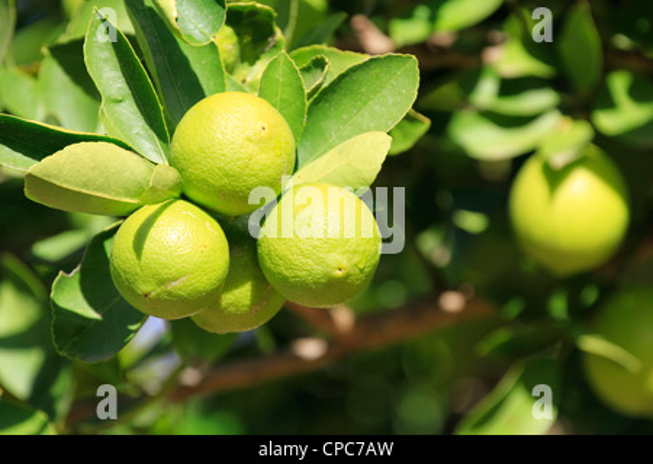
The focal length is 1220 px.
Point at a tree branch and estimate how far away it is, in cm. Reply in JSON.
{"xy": [337, 345], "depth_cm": 69.7}
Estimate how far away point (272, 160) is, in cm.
44.1
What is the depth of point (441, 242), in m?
0.744
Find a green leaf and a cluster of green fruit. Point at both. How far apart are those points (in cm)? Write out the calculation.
Green leaf: pixel (125, 90), depth ≈ 45.7 cm
Cluster of green fruit: pixel (218, 228), depth ≈ 44.3 cm
Offset in the image plane ≈ 6.3 cm
Depth offset = 45.7 - 44.3 = 1.4 cm
Total distance = √(offset in the image plane² + depth offset²) = √(6.3² + 1.4²) = 6.5 cm
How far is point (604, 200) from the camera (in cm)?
61.9
